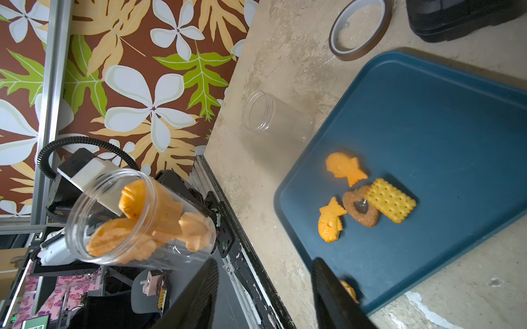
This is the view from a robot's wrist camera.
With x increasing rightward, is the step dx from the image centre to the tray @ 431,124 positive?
yes

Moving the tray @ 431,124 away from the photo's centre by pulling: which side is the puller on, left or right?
right

